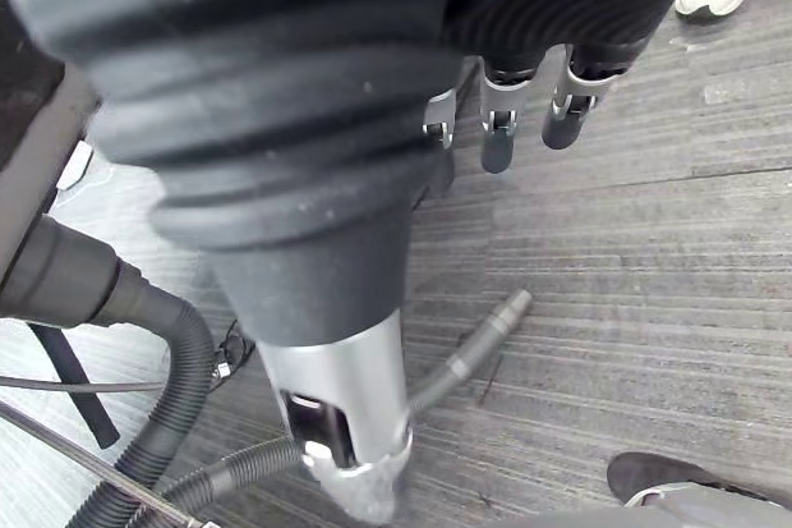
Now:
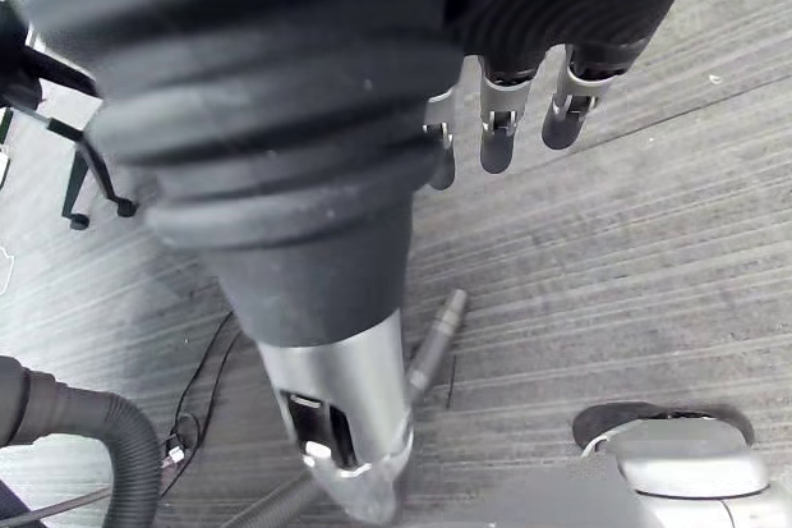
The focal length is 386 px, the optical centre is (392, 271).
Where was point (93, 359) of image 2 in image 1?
[170, 260]
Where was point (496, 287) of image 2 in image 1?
[565, 298]
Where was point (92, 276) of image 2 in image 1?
hidden
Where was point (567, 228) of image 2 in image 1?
[664, 257]
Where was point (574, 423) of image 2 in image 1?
[611, 462]
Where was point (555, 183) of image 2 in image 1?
[663, 205]
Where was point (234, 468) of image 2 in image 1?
[265, 395]
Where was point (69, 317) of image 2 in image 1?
hidden
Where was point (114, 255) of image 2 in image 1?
hidden
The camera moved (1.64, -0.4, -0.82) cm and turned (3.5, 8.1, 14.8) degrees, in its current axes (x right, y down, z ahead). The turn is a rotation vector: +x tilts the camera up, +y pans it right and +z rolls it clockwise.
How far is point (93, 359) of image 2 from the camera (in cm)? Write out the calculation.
Same point in image 1: (170, 260)
Lens distortion: small
Without the rotation = (170, 260) rotated by (-3.5, -8.1, -14.8) degrees = (98, 354)
Parallax in x = 98 - 93 = 5 px, too small to triangulate
Estimated depth ≈ 108.4 cm
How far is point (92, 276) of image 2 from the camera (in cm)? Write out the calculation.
Same point in image 1: hidden, so can't triangulate
Estimated depth ≈ 121.3 cm
